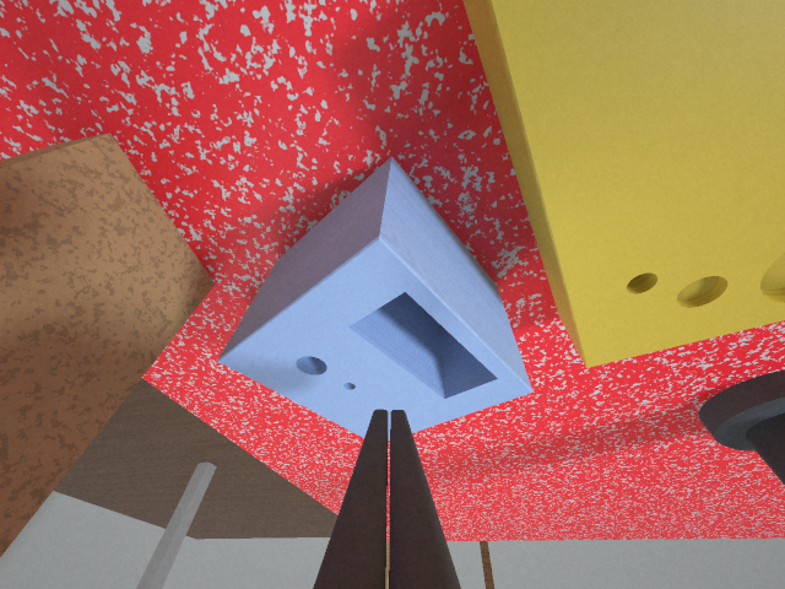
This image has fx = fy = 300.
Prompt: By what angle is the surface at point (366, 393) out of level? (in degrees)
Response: 0

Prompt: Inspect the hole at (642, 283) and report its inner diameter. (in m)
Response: 0.011

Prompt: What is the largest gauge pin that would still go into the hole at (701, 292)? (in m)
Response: 0.017

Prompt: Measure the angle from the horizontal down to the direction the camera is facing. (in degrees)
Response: 49

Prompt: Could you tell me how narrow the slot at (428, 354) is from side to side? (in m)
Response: 0.024

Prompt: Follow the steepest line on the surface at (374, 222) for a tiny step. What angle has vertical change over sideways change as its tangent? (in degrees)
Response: 90

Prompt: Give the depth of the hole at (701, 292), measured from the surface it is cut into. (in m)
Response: 0.005

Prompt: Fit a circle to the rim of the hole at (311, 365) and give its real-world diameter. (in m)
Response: 0.012

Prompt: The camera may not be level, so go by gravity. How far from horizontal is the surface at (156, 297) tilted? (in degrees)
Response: 90

